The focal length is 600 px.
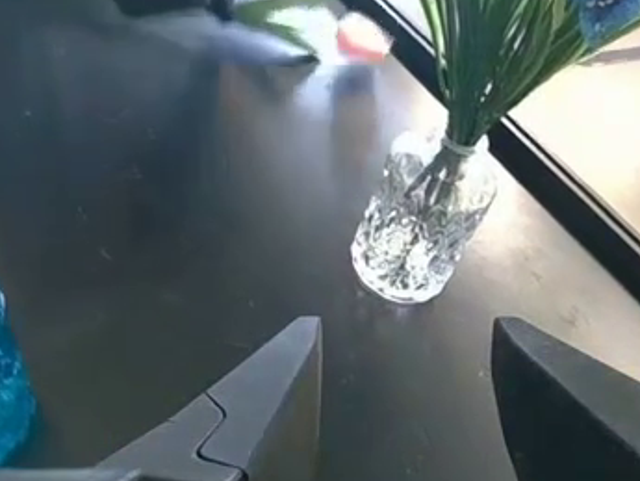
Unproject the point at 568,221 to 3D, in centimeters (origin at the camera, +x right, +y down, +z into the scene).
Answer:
(19.0, -1.4, 44.6)

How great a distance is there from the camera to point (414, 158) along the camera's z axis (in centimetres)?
31.3

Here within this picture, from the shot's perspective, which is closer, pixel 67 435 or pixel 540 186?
pixel 67 435

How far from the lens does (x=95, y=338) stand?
1.012 feet

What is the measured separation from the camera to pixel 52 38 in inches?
18.02

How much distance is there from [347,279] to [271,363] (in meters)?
0.28

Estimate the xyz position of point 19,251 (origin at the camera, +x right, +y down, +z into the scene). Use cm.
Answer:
(-16.0, 0.6, 33.3)

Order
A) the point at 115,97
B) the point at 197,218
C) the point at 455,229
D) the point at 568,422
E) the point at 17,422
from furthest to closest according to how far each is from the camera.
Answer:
the point at 115,97, the point at 197,218, the point at 455,229, the point at 17,422, the point at 568,422

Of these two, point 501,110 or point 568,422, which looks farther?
point 501,110

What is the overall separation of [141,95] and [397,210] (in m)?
0.22

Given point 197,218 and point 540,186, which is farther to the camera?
point 540,186

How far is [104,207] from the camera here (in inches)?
14.35

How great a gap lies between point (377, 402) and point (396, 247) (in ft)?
0.27

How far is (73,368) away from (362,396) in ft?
0.47

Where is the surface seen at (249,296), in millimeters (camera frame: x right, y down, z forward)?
(-39, 32, 345)

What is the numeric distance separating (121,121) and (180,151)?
4.6cm

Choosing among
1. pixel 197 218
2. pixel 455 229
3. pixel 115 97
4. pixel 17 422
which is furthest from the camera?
pixel 115 97

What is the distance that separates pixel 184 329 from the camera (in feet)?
1.06

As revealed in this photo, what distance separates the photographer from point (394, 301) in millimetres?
362

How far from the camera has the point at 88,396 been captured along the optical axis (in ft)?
0.95

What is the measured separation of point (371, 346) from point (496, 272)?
114 millimetres

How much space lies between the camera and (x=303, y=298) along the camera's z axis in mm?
352

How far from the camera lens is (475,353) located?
0.35 m
